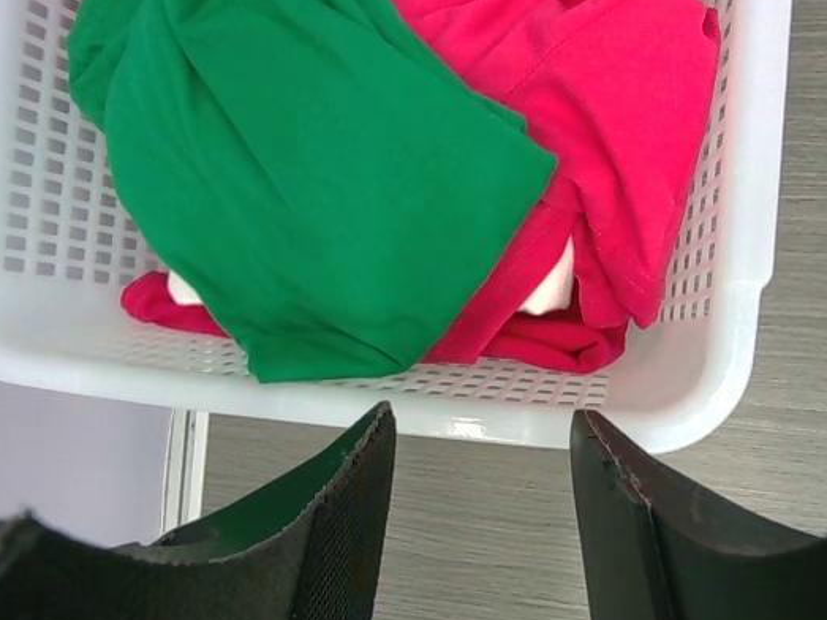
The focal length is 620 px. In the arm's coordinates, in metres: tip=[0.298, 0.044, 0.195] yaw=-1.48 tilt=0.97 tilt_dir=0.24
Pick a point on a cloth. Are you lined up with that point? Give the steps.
Cloth: pixel (304, 160)
Where the gripper would land if lowered straight down: (533, 407)
Gap right in the image: about -0.090 m
Gap up in the image: about 0.098 m
Image right, in the arm's axes = (cos(yaw), sin(yaw)) = (cos(-1.48), sin(-1.48)) = (0.091, -0.996)
Image up, in the arm's axes = (-sin(yaw), cos(yaw)) = (0.996, 0.091)
Move = gap right * image right + gap up * image up = -0.090 * (0.091, -0.996) + 0.098 * (0.996, 0.091) = (0.089, 0.099) m
Goal = tip + move = (0.298, 0.044) + (0.089, 0.099) = (0.387, 0.143) m
Distance to move = sqrt(0.089^2 + 0.099^2) = 0.133 m
Lined up (within 0.02 m)? 0.133 >= 0.02, so no
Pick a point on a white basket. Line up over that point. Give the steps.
White basket: pixel (68, 244)
Where the gripper would land if lowered straight down: (533, 407)
Gap right in the image: about -0.249 m
Gap up in the image: about 0.082 m
Image right, in the arm's axes = (cos(yaw), sin(yaw)) = (cos(-1.48), sin(-1.48)) = (0.091, -0.996)
Image up, in the arm's axes = (-sin(yaw), cos(yaw)) = (0.996, 0.091)
Move = gap right * image right + gap up * image up = -0.249 * (0.091, -0.996) + 0.082 * (0.996, 0.091) = (0.059, 0.255) m
Goal = tip + move = (0.298, 0.044) + (0.059, 0.255) = (0.357, 0.299) m
Distance to move = sqrt(0.059^2 + 0.255^2) = 0.262 m
Lined up to begin with (within 0.02 m)? 0.262 >= 0.02, so no
